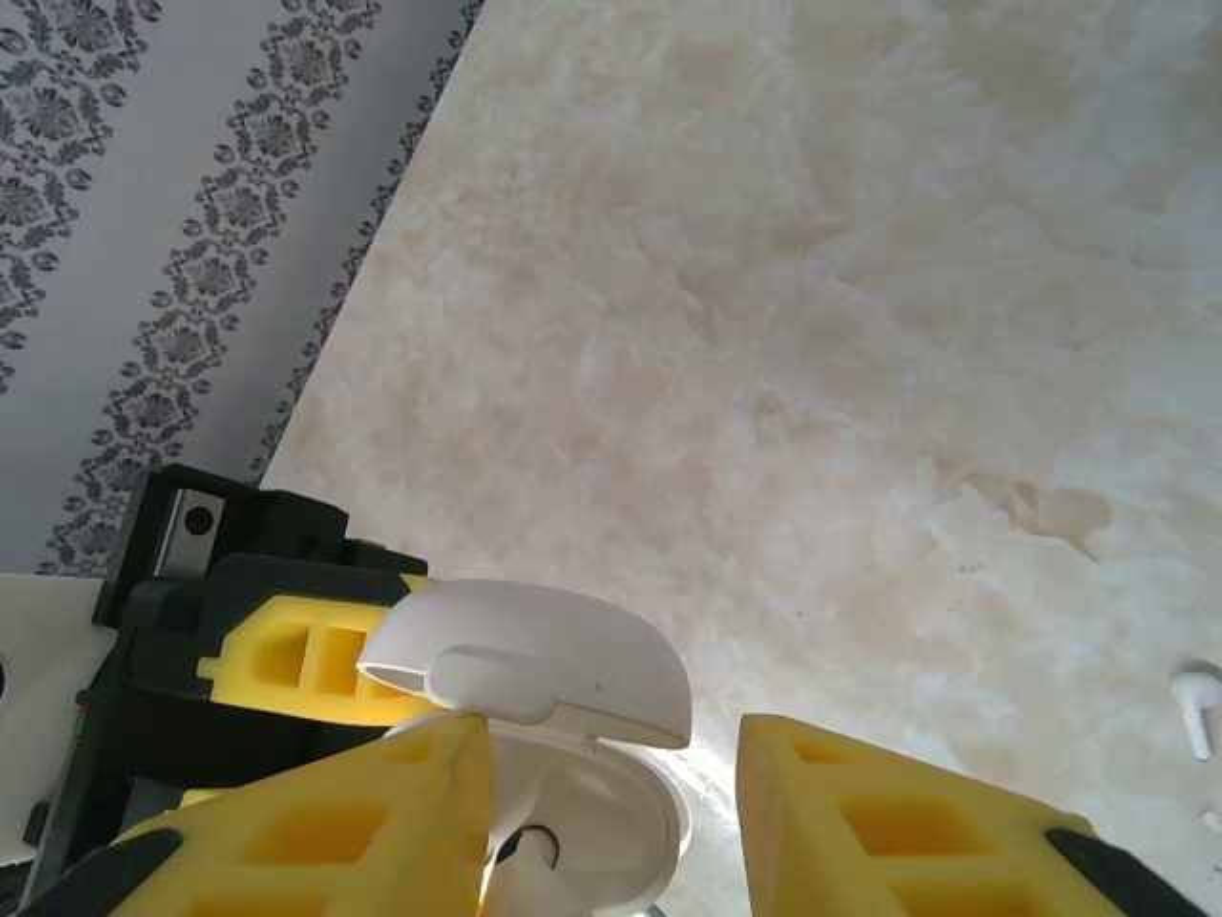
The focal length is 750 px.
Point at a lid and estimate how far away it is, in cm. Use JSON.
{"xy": [558, 660], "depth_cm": 9.9}
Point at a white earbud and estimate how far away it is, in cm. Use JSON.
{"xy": [1186, 686], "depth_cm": 29.7}
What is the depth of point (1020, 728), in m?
0.326
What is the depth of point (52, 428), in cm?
55.3
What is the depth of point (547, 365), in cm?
49.1
